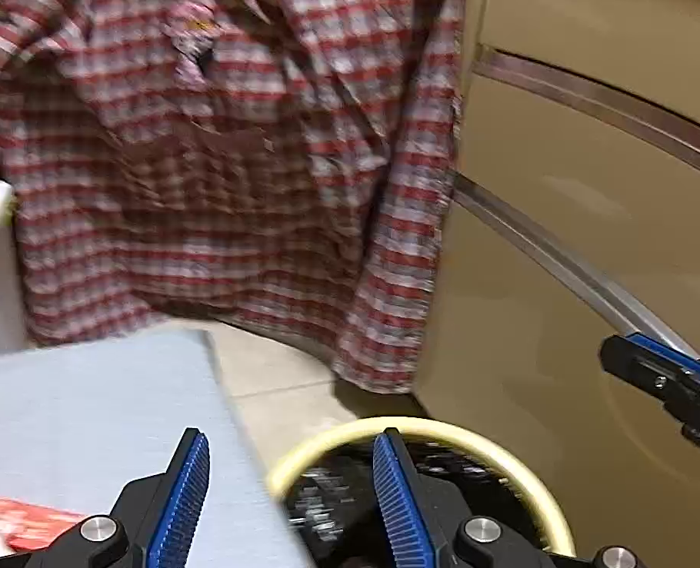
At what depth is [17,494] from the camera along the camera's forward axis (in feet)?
0.840

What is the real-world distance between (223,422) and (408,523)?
0.316 metres

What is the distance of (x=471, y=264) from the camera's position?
60.1 centimetres

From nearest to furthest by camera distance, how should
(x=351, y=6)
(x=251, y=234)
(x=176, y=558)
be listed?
1. (x=176, y=558)
2. (x=351, y=6)
3. (x=251, y=234)

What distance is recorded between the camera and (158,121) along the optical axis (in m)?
0.725

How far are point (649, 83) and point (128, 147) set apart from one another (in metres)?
0.749

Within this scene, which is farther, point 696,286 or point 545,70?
point 545,70

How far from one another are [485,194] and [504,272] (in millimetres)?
98

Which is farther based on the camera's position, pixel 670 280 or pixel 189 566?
pixel 670 280

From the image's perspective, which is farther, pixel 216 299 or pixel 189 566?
pixel 216 299

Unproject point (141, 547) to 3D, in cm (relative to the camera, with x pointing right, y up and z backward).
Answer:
(-3.4, -4.4, -6.5)

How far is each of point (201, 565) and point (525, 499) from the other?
295mm

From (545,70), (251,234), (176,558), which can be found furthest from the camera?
(251,234)

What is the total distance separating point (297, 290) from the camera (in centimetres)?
89.1

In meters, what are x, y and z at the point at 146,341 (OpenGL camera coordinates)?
(-0.198, -0.055, -0.430)

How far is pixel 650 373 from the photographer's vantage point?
0.178 metres

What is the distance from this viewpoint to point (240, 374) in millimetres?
858

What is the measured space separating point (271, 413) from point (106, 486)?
51.3cm

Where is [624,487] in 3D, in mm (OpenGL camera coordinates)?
(289, -199, -395)

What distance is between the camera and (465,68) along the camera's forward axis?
55.8 centimetres

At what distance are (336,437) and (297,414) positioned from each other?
41.4cm

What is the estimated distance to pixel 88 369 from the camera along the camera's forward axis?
382 millimetres

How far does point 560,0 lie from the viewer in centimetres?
40.6
